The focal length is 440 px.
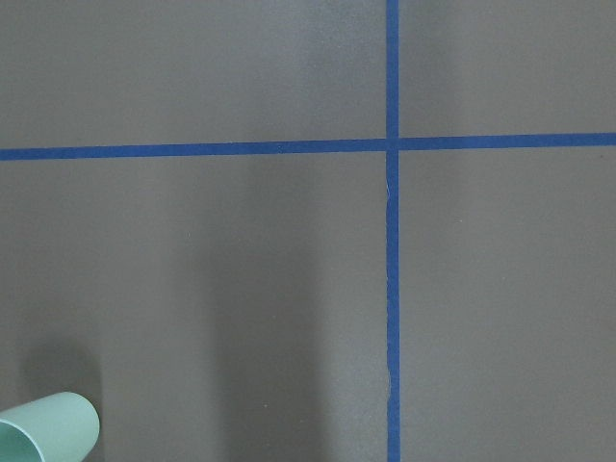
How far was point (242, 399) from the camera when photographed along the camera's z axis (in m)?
0.373

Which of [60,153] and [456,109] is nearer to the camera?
[456,109]

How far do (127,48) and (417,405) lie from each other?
1.272 ft

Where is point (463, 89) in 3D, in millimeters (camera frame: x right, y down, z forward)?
(125, -112, 357)

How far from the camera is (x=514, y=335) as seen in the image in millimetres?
353

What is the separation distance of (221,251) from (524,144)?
10.26 inches

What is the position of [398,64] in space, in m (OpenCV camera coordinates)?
(0.074, -0.134, 0.362)

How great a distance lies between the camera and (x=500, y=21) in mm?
355

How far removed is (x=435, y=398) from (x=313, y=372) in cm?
10.1

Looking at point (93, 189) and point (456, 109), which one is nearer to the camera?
point (456, 109)

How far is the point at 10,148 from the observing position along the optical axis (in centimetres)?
39.4

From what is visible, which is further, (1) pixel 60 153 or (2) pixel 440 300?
(1) pixel 60 153

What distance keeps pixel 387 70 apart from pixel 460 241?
15.1cm

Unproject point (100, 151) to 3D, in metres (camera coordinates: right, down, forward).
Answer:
(-0.180, -0.068, 0.386)

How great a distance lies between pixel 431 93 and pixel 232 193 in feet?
0.601

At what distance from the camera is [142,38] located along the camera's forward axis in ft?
1.256

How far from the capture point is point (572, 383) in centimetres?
34.9

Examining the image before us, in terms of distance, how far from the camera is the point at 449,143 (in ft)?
1.176

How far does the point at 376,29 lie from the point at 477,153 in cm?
13.1

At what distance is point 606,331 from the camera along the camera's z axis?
0.346 m

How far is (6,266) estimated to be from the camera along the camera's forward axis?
0.393 metres
